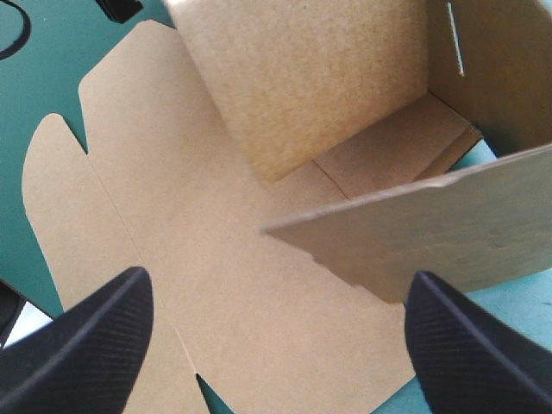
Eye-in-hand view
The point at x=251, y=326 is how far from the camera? 33.3 centimetres
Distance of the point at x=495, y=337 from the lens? 8.5 centimetres
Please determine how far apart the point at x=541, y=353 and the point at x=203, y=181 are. 33.4 centimetres
